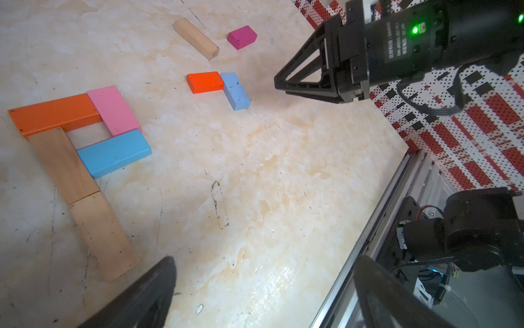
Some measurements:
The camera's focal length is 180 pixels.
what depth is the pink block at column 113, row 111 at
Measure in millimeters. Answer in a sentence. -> From the lens, the pink block at column 113, row 111 is about 210 mm away.
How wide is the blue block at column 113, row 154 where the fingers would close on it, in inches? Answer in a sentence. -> The blue block at column 113, row 154 has a width of 1.2 in.
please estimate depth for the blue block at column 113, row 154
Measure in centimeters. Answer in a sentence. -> The estimated depth of the blue block at column 113, row 154 from the camera is 19.3 cm.
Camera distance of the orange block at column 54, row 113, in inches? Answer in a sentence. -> Looking through the camera, the orange block at column 54, row 113 is about 7.3 in away.
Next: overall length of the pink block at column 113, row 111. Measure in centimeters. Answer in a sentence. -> Judging from the image, the pink block at column 113, row 111 is about 6.0 cm long.
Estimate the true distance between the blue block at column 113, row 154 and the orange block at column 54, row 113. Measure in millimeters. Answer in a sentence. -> A straight line from the blue block at column 113, row 154 to the orange block at column 54, row 113 would be 67 mm long.
